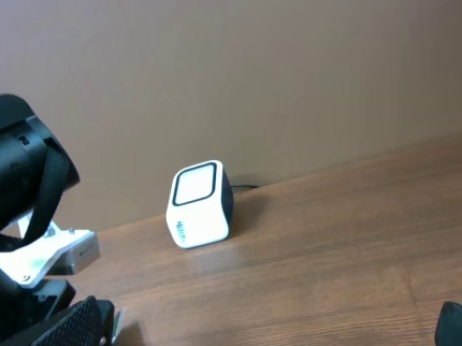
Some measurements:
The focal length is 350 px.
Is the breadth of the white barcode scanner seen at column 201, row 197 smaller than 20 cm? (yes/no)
yes
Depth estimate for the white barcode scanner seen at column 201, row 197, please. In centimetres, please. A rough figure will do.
52 cm
